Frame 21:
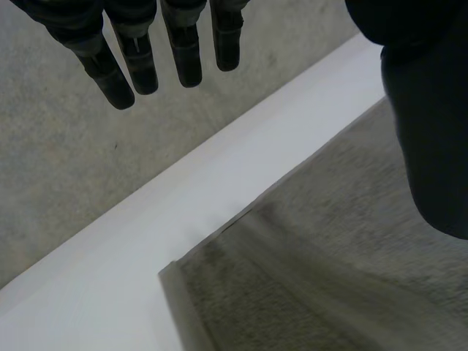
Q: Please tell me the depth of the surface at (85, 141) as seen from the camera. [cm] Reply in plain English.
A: The surface at (85, 141) is at a depth of 56.3 centimeters.
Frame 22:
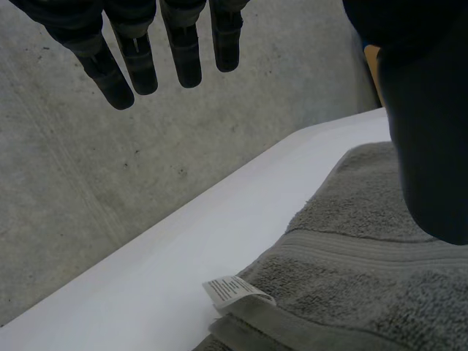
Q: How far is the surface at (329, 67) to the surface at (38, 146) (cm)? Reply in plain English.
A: Measured point to point, the surface at (329, 67) and the surface at (38, 146) are 99.4 centimeters apart.
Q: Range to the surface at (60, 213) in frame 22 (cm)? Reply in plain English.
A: The surface at (60, 213) in frame 22 lies at roughly 56.0 centimeters from the camera.
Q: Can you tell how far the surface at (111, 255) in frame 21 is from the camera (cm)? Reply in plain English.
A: Measured from the camera, the surface at (111, 255) in frame 21 is 44.9 centimeters away.
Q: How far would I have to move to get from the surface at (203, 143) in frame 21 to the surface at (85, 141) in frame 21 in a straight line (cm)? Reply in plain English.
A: As the crow flies, the surface at (203, 143) in frame 21 to the surface at (85, 141) in frame 21 is 24.2 centimeters.
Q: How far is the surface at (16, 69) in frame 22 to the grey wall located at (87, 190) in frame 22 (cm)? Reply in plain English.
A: Between the surface at (16, 69) in frame 22 and the grey wall located at (87, 190) in frame 22, the distance is 25.8 centimeters.
